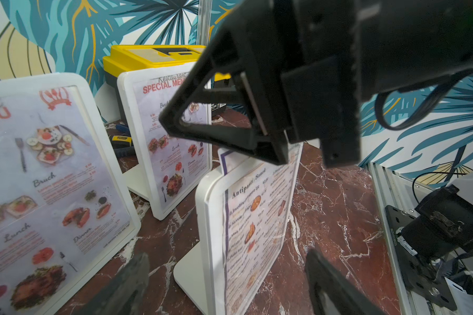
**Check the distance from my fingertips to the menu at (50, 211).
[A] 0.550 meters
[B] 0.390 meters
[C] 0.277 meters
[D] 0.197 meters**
D

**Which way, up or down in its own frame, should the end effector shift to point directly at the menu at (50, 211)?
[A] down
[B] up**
A

